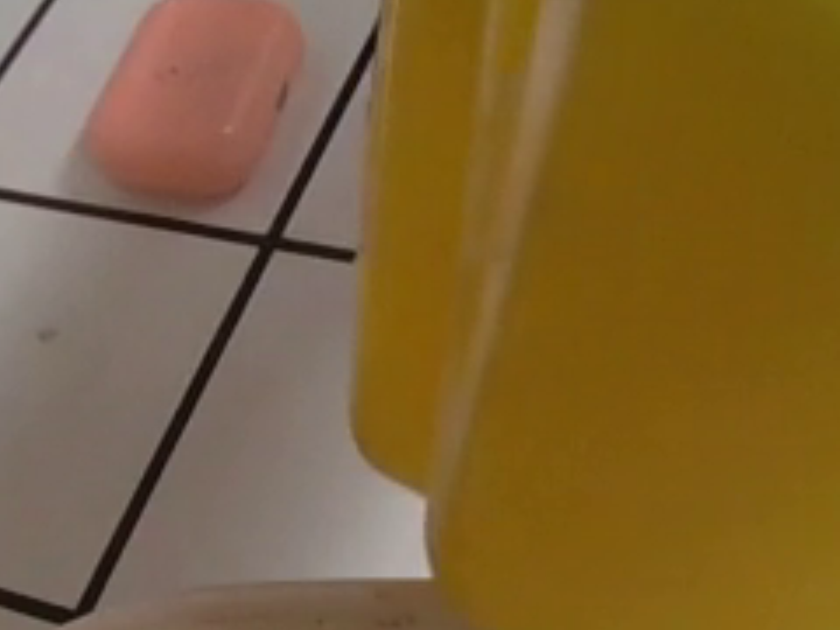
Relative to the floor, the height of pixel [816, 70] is 21.0 cm.
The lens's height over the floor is 23.8 cm.
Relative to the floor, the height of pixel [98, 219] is 0.0 cm.
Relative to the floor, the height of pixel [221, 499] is 0.0 cm.
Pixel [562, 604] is 18.4 cm above the floor.
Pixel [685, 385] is 19.8 cm above the floor.
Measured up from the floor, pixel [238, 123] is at 1.6 cm.
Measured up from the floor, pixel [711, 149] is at 20.7 cm.
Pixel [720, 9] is 21.2 cm above the floor.
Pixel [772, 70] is 21.0 cm above the floor.
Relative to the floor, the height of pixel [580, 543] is 18.8 cm.
